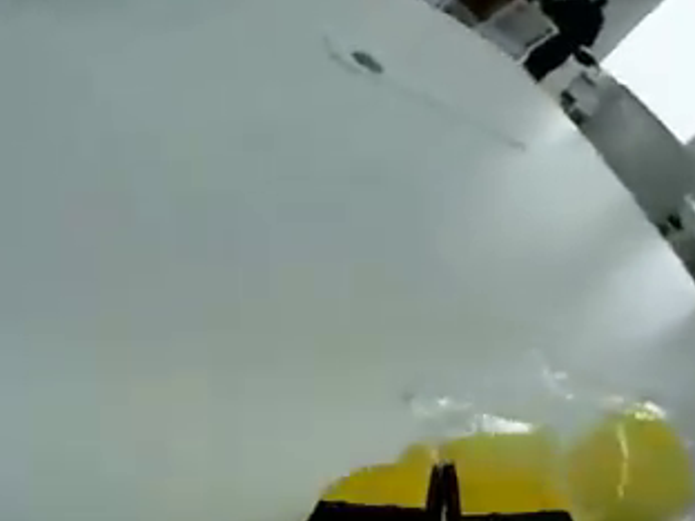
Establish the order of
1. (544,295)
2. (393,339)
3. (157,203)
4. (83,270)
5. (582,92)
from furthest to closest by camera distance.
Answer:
1. (582,92)
2. (544,295)
3. (393,339)
4. (157,203)
5. (83,270)

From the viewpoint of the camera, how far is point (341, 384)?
19.2 cm

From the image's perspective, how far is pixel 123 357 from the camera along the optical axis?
5.86 inches

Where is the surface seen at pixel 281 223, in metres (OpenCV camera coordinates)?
(-0.033, -0.018, 0.234)

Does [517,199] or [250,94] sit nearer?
[250,94]

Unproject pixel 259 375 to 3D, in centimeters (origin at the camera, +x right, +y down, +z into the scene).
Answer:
(-3.4, 4.3, 17.5)

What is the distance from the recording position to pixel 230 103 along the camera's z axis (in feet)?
0.900

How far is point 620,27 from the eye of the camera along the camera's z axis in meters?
4.288

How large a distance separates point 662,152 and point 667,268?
3.142ft

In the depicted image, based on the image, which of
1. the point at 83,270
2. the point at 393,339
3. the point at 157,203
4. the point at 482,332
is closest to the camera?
the point at 83,270

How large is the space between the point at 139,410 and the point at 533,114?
0.781m

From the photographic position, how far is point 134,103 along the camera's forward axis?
22.6 centimetres

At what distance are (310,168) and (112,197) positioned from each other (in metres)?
0.126

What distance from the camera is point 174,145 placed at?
0.225 m

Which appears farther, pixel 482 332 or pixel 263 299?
pixel 482 332

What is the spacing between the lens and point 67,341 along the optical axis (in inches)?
5.49

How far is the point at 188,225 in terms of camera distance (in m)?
0.201

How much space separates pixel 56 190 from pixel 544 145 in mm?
636

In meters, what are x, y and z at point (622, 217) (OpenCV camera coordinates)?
(0.433, -0.067, 0.655)

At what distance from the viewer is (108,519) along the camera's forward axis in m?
0.112

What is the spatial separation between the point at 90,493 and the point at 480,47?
0.986m

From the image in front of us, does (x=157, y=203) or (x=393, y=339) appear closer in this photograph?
(x=157, y=203)
